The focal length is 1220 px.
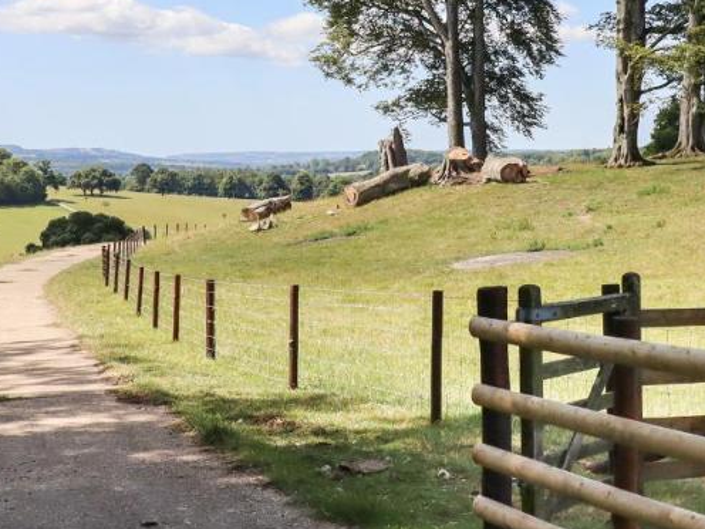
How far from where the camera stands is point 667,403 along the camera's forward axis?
13374mm

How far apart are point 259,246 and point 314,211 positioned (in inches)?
314

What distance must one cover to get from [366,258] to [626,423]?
2479 cm

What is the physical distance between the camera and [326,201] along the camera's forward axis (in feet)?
158

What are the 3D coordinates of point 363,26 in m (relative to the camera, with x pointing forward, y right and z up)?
(47.57, 0.42, 9.38)

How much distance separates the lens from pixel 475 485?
9.05 m

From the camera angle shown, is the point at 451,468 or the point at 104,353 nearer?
the point at 451,468

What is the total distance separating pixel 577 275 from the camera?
74.3 ft

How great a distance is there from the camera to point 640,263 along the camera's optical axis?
77.9ft

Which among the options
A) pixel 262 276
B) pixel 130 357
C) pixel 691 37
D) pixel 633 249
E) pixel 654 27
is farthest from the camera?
pixel 654 27

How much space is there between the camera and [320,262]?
102ft

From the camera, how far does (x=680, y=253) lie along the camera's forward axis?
24.5 meters

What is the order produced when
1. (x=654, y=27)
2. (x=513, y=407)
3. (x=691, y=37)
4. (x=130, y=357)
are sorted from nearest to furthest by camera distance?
(x=513, y=407) < (x=130, y=357) < (x=691, y=37) < (x=654, y=27)

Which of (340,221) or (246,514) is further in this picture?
(340,221)

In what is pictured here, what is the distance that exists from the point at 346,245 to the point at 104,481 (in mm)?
23579

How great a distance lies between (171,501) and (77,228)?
7186cm

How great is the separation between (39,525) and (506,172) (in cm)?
3134

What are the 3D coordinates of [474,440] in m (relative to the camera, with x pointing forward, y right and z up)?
(10.88, 1.08, -1.53)

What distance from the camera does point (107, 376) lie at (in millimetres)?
15651

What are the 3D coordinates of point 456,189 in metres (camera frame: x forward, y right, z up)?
(38.93, 3.36, 2.39)

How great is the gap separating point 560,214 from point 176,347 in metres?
15.1

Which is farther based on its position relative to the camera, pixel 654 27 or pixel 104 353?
pixel 654 27

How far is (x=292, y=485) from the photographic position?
8.99 metres
